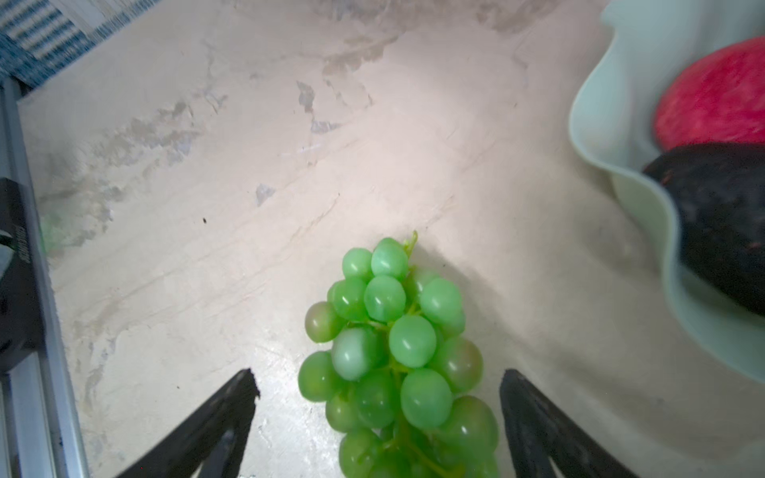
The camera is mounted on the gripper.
[INFO] remaining stroke from the jaw tips to the bowl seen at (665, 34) (centimeters): 10.8
[INFO] left-right and up-down from the gripper's centerline to the bowl (centimeters): 15.3 to the right and 11.3 up
